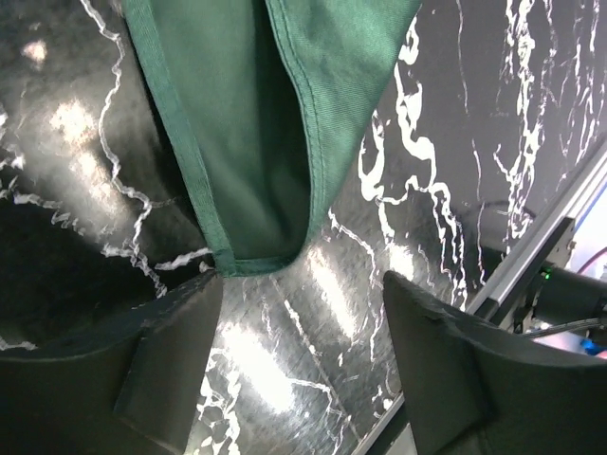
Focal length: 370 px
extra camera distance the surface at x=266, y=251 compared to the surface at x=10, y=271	57 mm
